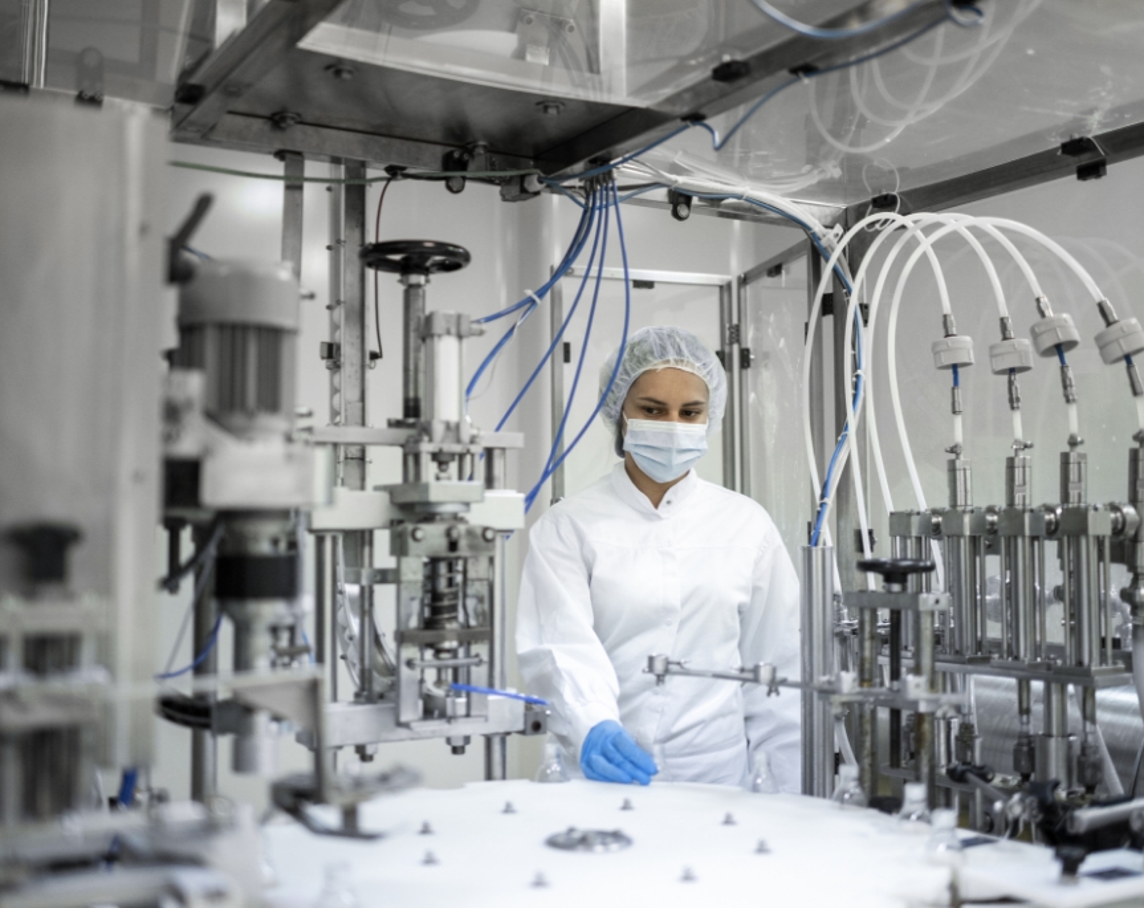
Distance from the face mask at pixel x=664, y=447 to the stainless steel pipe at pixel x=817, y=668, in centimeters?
65.1 cm.
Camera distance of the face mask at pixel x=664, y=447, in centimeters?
301.1 cm.
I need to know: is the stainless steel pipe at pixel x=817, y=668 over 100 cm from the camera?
Yes.
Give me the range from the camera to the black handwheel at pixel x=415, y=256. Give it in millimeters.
2226 mm.
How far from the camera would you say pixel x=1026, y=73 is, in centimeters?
255.9 cm.
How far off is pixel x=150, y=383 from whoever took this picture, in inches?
69.6 in.
